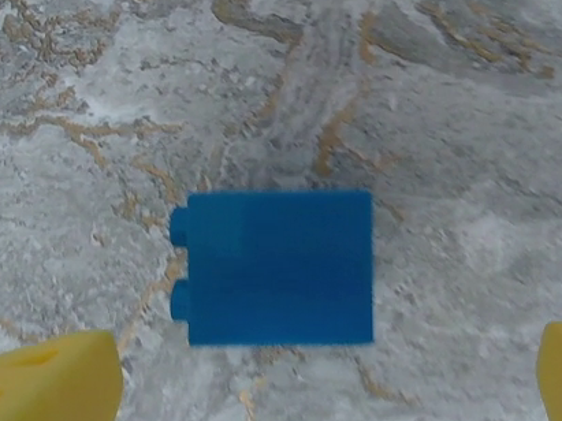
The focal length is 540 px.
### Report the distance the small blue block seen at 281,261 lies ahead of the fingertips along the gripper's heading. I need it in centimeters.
2.0 centimeters

